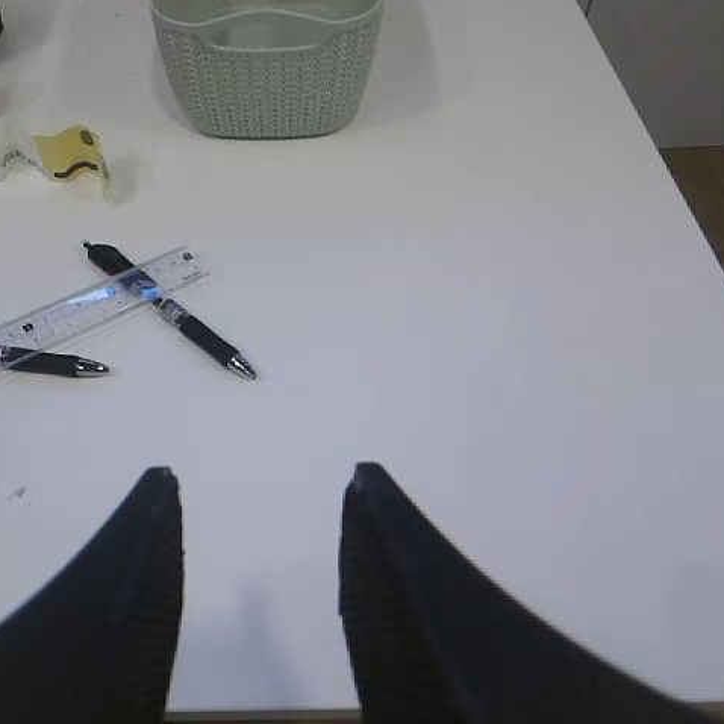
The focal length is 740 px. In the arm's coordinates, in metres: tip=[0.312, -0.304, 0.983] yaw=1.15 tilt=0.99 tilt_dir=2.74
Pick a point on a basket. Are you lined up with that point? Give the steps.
Basket: at (258, 65)
Going straight down, the gripper lands at: (268, 679)
Offset right in the picture ≈ 0.003 m
Offset up in the picture ≈ 0.345 m
Picture right, in the arm's axes = (cos(yaw), sin(yaw)) = (cos(1.15), sin(1.15)) = (0.408, 0.913)
Picture up, in the arm's axes = (-sin(yaw), cos(yaw)) = (-0.913, 0.408)
Move = offset right × picture right + offset up × picture up = 0.003 × (0.408, 0.913) + 0.345 × (-0.913, 0.408) = (-0.314, 0.143) m
Goal = tip + move = (0.312, -0.304) + (-0.314, 0.143) = (-0.002, -0.161) m
Distance to move = √((-0.314)² + 0.143²) = 0.345 m
Lined up (within 0.02 m)? 0.345 ≥ 0.02, so no
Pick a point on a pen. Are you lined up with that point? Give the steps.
Pen: at (106, 258)
Going straight down, the gripper lands at: (268, 679)
Offset right in the picture ≈ -0.091 m
Offset up in the picture ≈ 0.234 m
Picture right, in the arm's axes = (cos(yaw), sin(yaw)) = (cos(1.15), sin(1.15)) = (0.408, 0.913)
Picture up, in the arm's axes = (-sin(yaw), cos(yaw)) = (-0.913, 0.408)
Move = offset right × picture right + offset up × picture up = -0.091 × (0.408, 0.913) + 0.234 × (-0.913, 0.408) = (-0.251, 0.012) m
Goal = tip + move = (0.312, -0.304) + (-0.251, 0.012) = (0.061, -0.292) m
Distance to move = √((-0.251)² + 0.012²) = 0.251 m
Lined up (within 0.02 m)? 0.251 ≥ 0.02, so no
